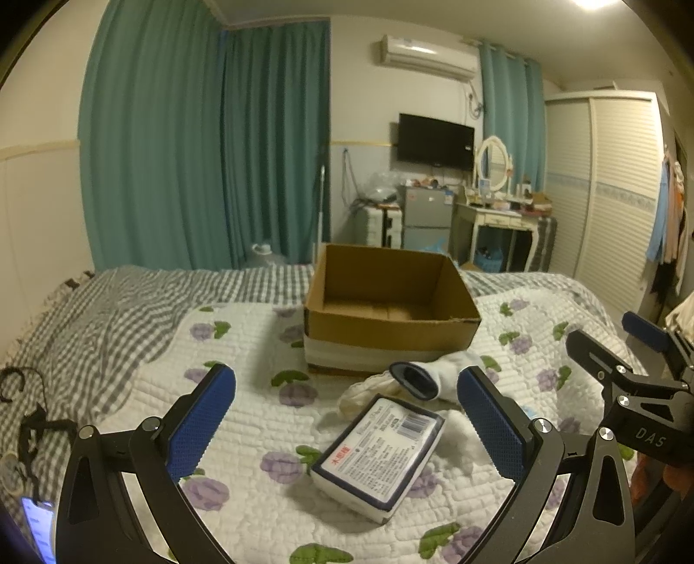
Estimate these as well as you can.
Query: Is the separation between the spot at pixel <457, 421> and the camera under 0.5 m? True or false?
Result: True.
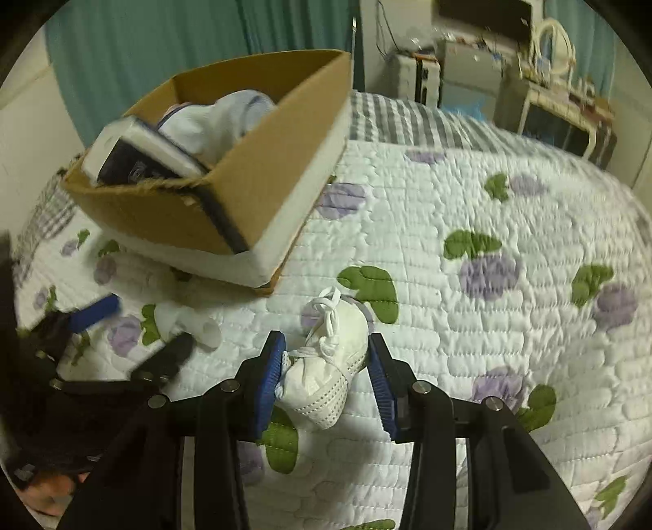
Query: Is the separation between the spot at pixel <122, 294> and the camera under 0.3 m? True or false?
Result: True.
